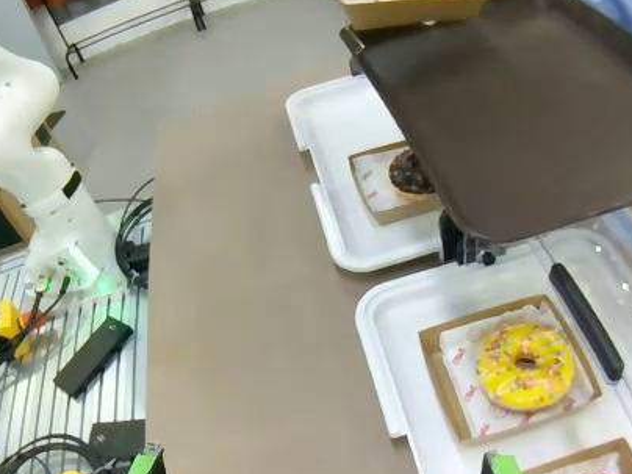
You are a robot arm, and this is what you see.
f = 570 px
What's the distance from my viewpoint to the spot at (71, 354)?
34.8 in
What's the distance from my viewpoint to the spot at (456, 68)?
20.2 in
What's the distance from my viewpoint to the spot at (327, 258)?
27.8 in
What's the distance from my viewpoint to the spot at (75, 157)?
115.6 in
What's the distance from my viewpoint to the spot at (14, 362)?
35.6 in
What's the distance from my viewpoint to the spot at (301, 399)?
22.5 in
